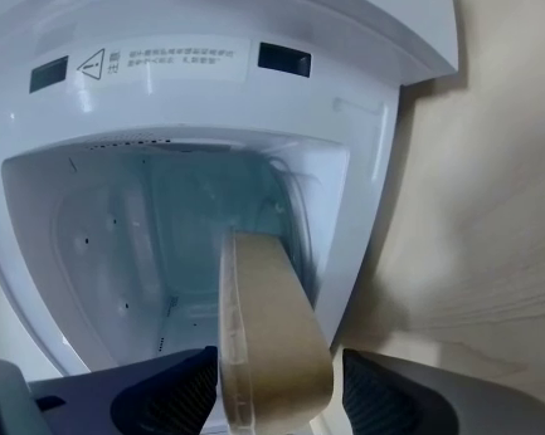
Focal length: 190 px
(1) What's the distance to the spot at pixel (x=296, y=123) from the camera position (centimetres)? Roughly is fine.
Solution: About 8 cm
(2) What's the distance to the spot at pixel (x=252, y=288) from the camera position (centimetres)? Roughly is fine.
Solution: About 9 cm
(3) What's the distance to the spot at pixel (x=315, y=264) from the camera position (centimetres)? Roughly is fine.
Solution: About 12 cm
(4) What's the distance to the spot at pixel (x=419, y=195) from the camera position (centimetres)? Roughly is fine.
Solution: About 10 cm
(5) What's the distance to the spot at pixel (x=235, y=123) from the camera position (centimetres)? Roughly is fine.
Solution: About 8 cm
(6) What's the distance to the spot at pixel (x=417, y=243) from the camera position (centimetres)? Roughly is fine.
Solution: About 10 cm
